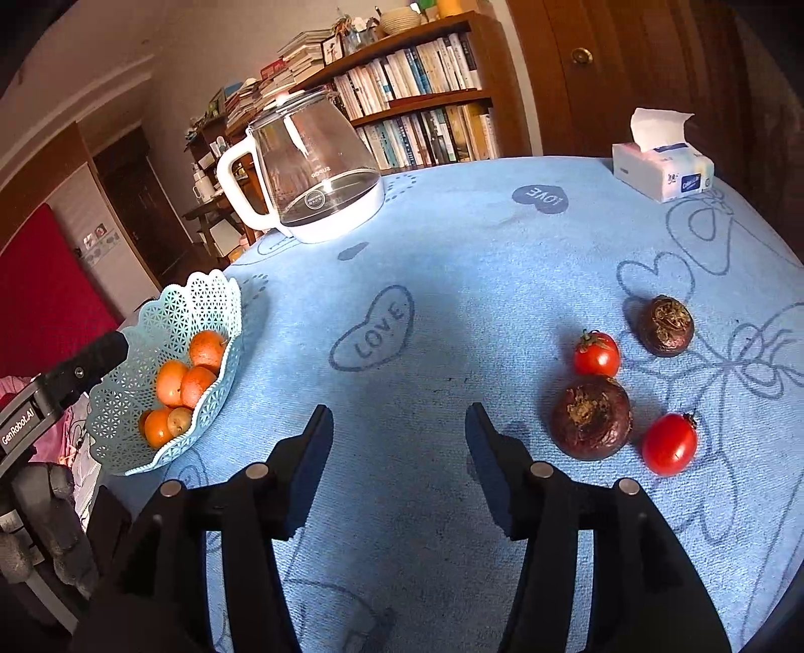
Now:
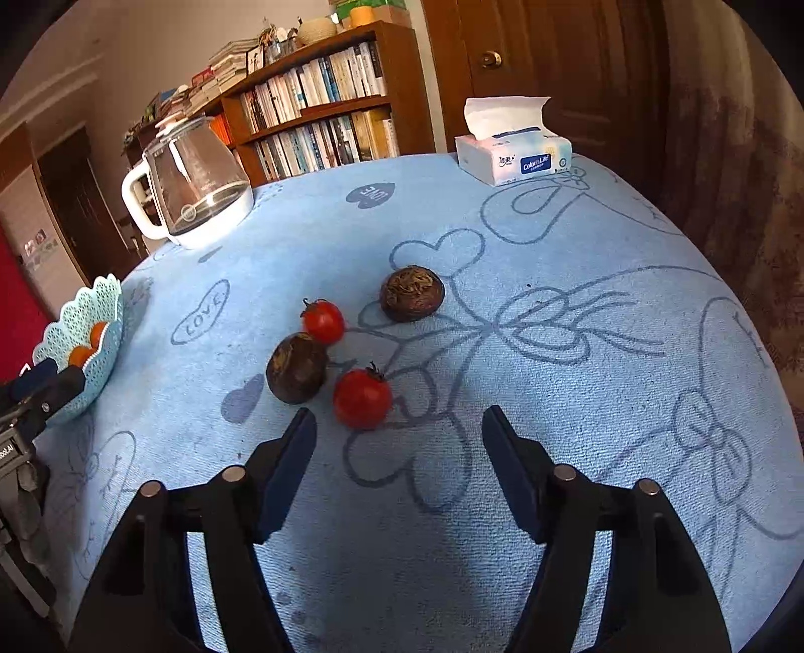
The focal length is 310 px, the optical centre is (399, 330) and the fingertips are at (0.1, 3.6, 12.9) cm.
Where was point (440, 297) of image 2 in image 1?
[692, 332]
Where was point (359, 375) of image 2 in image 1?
[678, 422]
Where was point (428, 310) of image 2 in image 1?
[686, 346]
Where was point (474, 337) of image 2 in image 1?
[720, 375]
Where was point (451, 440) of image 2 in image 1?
[724, 477]
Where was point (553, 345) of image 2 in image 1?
[765, 382]
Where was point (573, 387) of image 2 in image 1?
[780, 419]
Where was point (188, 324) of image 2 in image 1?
[356, 342]
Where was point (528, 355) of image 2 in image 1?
[754, 392]
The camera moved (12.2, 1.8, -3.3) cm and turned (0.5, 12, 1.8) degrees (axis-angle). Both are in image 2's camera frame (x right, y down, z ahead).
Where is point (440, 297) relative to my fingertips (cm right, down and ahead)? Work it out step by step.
Match in image 1: (692, 332)
Lens distortion: too large to triangulate
Depth ≈ 18.9 cm
Right of the camera = (x − centre x) × depth ÷ focal length = (440 − 399) × 18.9 ÷ 310 = 2.5 cm
Down from the camera = (y − centre y) × depth ÷ focal length = (297 − 330) × 18.9 ÷ 310 = -2.0 cm
From the fingertips = (right, down, depth) − fingertips = (2.5, -2.0, 18.9) − (0.1, 3.6, 12.9) = (2.4, -5.6, 6.0) cm
Would the fingertips close on that exact spot? no
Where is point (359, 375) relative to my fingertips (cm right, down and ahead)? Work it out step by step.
Match in image 1: (678, 422)
Lens distortion: too large to triangulate
Depth ≈ 14.5 cm
Right of the camera = (x − centre x) × depth ÷ focal length = (359 − 399) × 14.5 ÷ 310 = -1.9 cm
Down from the camera = (y − centre y) × depth ÷ focal length = (375 − 330) × 14.5 ÷ 310 = 2.1 cm
From the fingertips = (right, down, depth) − fingertips = (-1.9, 2.1, 14.5) − (0.1, 3.6, 12.9) = (-2.0, -1.5, 1.6) cm
Would the fingertips close on that exact spot? no
